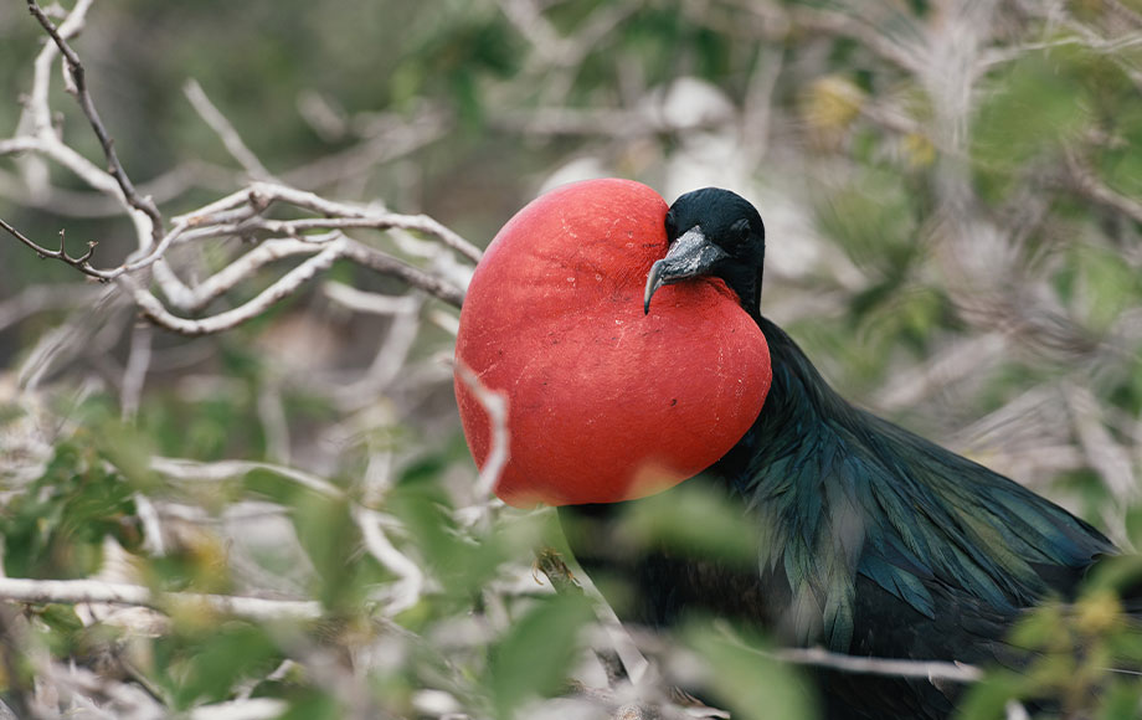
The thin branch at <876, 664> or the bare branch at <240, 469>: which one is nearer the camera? The thin branch is closer to the camera.
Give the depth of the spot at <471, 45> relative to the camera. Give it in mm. Estimated at 1516 mm.
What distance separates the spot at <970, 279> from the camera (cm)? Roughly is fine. Its depth is about 143 cm.
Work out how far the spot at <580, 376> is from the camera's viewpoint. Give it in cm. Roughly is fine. I'd say 92 cm.
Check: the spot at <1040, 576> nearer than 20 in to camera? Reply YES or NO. NO
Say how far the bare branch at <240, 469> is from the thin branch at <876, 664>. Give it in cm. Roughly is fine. Estimated: 46 cm.
